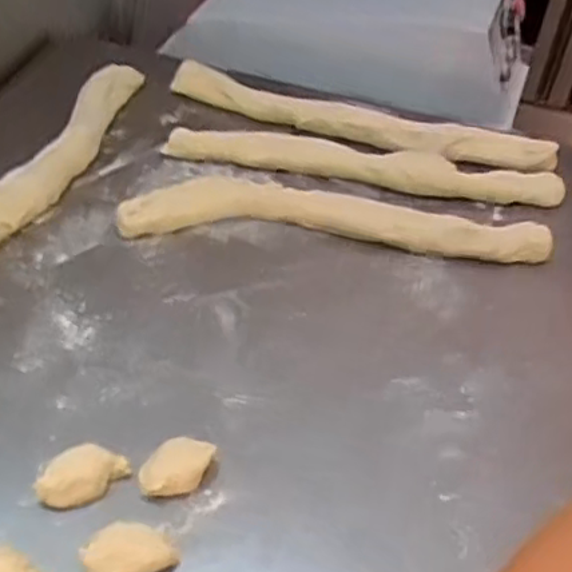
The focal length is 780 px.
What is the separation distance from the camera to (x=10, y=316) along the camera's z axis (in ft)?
2.610

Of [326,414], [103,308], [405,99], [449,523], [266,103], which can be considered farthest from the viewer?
[405,99]

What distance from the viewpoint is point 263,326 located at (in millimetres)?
793

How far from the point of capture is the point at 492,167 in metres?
0.982

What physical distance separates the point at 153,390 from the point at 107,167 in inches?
13.76

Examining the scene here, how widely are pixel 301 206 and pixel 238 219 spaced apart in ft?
0.236

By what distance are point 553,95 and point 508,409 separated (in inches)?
58.59

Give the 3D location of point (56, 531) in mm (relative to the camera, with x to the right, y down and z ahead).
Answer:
(-187, 200, 642)

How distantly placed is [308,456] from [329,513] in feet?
0.203

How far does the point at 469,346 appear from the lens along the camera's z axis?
2.551 ft

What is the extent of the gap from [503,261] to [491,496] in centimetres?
29.8

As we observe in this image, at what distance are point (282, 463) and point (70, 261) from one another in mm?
324

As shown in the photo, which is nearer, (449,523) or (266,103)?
(449,523)

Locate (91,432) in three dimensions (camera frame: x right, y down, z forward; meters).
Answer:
(-0.171, 0.129, 0.695)

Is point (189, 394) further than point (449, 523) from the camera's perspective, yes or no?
Yes

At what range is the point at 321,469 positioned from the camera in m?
0.673

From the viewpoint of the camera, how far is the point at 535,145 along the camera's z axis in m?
0.971

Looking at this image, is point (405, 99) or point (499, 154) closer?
point (499, 154)

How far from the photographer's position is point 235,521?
2.083ft

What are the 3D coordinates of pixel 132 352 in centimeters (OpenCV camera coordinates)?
(-14.7, 6.4, 76.1)

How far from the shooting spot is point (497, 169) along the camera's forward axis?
3.187ft

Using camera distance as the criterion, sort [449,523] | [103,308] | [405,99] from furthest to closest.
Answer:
[405,99]
[103,308]
[449,523]

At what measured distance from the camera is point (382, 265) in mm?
857
